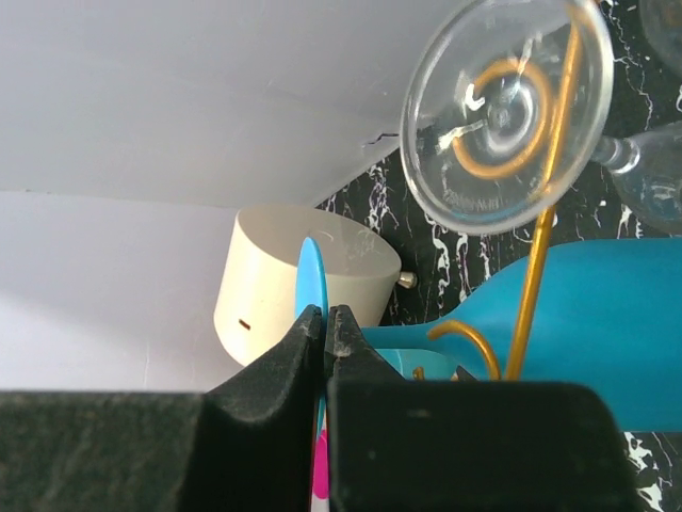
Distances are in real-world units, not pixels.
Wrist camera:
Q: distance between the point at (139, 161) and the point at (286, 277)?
roughly 14 in

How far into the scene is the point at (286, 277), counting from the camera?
roughly 22 in

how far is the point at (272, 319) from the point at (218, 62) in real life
roughly 12 in

